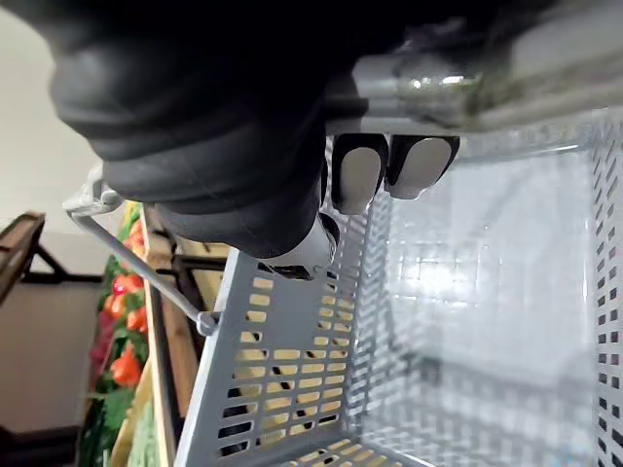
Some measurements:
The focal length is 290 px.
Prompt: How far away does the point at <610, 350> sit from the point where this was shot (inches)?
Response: 7.7 inches

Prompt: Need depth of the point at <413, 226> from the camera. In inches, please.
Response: 12.6 inches

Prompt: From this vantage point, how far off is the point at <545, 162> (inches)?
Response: 10.2 inches

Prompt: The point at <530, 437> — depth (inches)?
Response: 9.0 inches

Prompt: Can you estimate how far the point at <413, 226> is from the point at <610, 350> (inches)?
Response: 7.1 inches

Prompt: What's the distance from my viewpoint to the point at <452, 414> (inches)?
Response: 10.4 inches

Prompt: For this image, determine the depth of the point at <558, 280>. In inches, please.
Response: 9.5 inches

